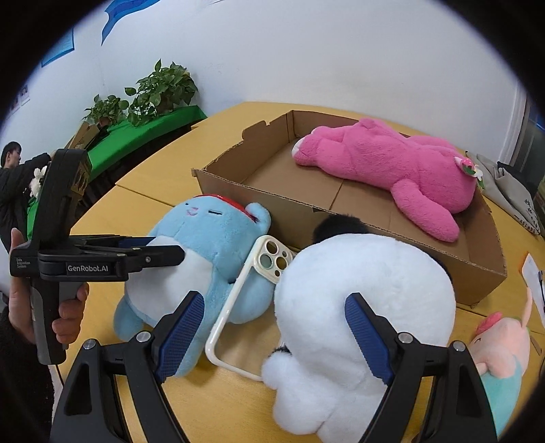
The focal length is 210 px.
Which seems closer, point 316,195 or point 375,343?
point 375,343

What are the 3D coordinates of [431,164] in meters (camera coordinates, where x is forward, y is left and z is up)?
(0.253, -0.255, 0.115)

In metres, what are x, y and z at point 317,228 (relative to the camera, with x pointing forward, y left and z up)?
(0.198, -0.043, 0.007)

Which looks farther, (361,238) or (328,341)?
(361,238)

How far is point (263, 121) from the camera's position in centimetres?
37.5

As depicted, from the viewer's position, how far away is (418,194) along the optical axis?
272 mm

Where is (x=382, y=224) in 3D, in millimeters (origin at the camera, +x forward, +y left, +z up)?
(291, -167, 18)

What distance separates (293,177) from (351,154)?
0.380 ft

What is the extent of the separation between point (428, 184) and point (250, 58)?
958 millimetres

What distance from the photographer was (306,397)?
114mm

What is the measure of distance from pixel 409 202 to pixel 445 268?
14.8cm

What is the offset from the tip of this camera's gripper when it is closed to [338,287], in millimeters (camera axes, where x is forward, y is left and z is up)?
(-11, -37, 6)

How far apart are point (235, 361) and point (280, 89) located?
102.9 centimetres

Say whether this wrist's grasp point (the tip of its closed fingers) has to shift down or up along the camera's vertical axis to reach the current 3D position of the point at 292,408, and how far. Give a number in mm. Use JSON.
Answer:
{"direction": "down", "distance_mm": 90}

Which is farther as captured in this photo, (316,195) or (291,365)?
(316,195)

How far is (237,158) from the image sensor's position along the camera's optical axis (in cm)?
34.4

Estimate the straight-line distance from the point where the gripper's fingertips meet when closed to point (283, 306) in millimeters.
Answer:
20

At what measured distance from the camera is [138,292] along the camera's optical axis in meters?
0.167

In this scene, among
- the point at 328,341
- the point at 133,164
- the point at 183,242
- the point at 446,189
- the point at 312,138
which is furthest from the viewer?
the point at 133,164

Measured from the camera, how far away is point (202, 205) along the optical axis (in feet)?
0.687

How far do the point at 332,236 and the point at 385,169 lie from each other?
20.2cm

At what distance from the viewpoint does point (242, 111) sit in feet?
2.516

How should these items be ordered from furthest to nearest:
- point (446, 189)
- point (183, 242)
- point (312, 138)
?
point (312, 138) > point (446, 189) > point (183, 242)

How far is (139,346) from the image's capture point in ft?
0.203

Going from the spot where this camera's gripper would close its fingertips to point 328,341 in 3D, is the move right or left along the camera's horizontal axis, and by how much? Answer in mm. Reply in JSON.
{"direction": "right", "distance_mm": 31}

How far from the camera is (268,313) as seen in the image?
219mm

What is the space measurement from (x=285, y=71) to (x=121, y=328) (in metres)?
1.034
